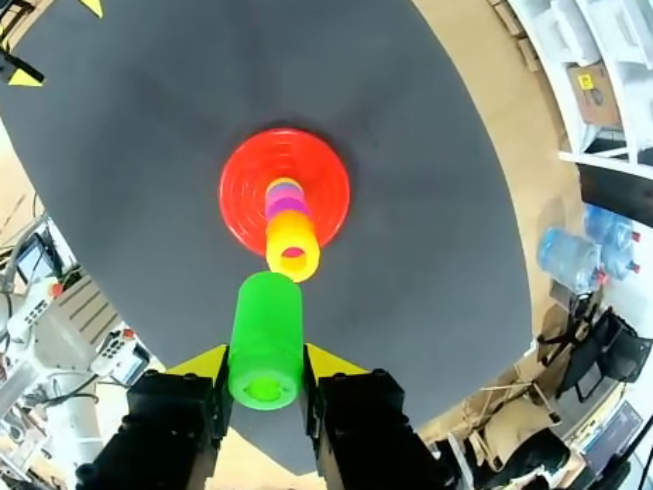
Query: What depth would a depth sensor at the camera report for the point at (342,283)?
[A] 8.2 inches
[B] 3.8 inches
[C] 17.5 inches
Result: C
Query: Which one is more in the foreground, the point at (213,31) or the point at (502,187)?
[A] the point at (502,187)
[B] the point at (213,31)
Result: B
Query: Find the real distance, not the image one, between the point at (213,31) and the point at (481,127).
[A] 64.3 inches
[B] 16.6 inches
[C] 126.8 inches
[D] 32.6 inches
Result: B
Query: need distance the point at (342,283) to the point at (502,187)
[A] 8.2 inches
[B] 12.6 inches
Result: B
